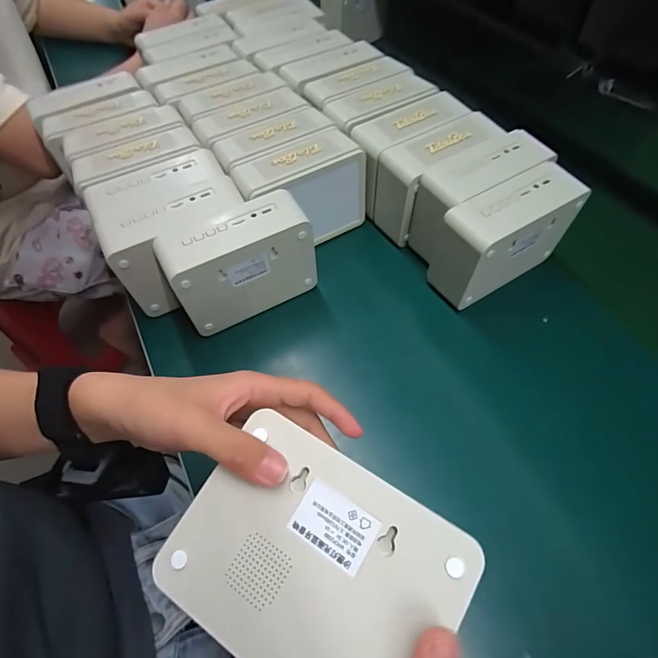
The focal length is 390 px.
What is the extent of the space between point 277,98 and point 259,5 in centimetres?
27.3

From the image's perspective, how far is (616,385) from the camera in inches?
15.18

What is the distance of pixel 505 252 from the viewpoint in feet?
1.210

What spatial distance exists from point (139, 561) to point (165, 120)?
460mm

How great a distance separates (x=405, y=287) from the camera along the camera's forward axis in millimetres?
450

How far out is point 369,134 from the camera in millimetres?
433

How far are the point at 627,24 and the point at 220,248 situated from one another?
736 mm

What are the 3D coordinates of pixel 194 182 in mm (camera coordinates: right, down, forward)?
(-135, -147, 395)

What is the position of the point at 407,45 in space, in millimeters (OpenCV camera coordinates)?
(161, -582, 809)

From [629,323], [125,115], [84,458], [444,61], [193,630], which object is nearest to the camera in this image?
[84,458]

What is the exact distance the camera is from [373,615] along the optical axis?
183mm

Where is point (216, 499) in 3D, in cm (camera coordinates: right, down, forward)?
(-6.0, 9.1, 20.9)

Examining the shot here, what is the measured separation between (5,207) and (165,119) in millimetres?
455

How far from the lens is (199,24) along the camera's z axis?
1.927 ft

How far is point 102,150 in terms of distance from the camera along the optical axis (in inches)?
17.04

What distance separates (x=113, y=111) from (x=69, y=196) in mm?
433

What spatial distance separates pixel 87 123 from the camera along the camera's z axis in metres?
0.465

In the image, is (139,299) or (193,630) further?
(139,299)

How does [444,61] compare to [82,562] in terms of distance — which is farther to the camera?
[444,61]

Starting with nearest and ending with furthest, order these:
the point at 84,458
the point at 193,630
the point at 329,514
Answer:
the point at 329,514 < the point at 84,458 < the point at 193,630

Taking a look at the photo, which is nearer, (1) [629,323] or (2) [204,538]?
(2) [204,538]

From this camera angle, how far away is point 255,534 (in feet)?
0.658

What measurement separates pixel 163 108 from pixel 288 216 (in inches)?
9.97
